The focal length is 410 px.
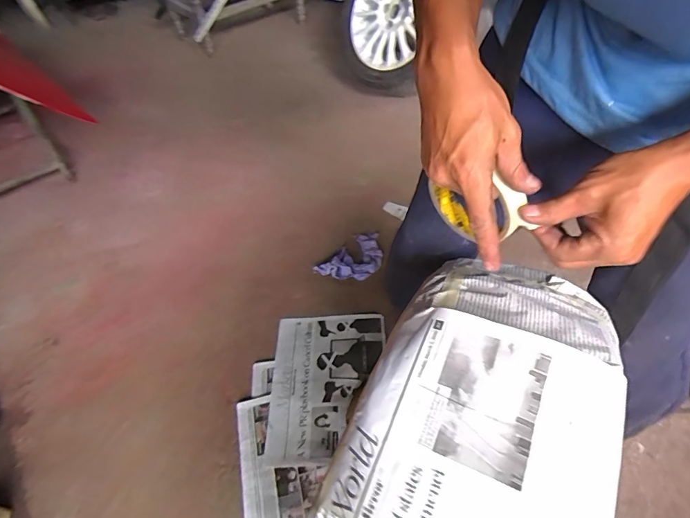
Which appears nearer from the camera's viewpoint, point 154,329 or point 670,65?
point 670,65

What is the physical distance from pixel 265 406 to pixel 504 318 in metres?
0.74

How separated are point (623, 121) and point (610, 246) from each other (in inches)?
5.65

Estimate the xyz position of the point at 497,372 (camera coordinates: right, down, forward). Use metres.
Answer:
(0.121, 0.089, 0.317)

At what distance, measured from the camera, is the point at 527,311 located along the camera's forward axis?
1.232 feet

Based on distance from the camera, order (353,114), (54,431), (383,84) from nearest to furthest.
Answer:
1. (54,431)
2. (383,84)
3. (353,114)

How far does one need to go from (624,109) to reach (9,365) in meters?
1.44

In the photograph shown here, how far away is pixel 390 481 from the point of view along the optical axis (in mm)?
293

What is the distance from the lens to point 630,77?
33.0cm

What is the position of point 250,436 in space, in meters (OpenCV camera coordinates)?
(-0.210, 0.399, 0.920)

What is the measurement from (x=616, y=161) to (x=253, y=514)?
2.851 ft

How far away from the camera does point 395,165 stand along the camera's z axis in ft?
7.04

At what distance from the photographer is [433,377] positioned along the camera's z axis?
12.89 inches

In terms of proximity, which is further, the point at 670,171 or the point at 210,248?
the point at 210,248

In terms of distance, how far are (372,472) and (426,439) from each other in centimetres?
4.7

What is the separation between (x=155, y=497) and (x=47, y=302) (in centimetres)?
75.0

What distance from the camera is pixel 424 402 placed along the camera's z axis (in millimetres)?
319

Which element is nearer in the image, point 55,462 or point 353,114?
point 55,462

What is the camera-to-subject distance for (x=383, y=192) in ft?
5.01

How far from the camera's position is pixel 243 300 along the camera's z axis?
120.7 cm

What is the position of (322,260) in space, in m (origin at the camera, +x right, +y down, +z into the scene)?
(-0.071, 0.004, 1.296)

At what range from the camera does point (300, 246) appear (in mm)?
1347

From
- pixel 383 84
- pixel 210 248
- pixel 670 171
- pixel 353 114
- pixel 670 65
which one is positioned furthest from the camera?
pixel 353 114
